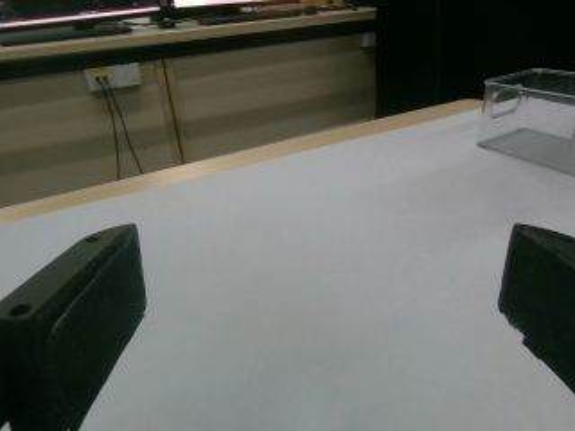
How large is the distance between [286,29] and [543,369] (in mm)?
1217

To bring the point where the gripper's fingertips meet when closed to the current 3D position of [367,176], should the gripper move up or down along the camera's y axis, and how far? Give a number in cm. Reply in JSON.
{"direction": "up", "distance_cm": 4.5}

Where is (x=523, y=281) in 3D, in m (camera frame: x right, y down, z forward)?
(0.053, 0.015, 0.088)

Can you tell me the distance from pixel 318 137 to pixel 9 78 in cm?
102.2

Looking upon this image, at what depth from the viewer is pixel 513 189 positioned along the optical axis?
1.166 ft

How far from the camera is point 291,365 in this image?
201 millimetres

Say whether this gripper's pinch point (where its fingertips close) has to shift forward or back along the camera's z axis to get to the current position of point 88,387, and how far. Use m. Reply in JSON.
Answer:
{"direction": "back", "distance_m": 0.044}

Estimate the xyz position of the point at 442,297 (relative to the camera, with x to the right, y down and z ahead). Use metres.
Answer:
(0.095, 0.050, 0.240)

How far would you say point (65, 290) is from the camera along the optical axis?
0.064 m

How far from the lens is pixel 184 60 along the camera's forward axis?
4.514 feet

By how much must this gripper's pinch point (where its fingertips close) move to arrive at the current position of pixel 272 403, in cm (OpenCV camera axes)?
(-1.6, 8.3, 7.1)

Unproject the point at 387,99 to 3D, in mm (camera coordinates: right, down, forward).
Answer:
(368, -428, 1441)

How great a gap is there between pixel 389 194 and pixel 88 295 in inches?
12.49

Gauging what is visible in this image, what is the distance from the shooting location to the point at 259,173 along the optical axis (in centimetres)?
41.3

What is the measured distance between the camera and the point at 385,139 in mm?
485

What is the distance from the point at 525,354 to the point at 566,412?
3.1 centimetres

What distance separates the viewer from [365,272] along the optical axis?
0.265 meters

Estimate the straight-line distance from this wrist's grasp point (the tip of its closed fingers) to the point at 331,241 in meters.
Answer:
0.187

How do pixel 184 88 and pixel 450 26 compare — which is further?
pixel 184 88

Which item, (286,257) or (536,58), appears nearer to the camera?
(286,257)

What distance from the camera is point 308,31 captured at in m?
1.237

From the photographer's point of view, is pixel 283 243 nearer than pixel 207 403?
No

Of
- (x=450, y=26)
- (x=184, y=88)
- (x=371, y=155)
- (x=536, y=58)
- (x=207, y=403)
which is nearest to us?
(x=207, y=403)

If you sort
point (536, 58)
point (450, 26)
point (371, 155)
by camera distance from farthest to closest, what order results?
point (450, 26) → point (536, 58) → point (371, 155)

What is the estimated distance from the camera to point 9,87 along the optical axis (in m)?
1.129

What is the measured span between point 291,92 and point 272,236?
1.445 metres

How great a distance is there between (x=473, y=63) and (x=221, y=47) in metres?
0.795
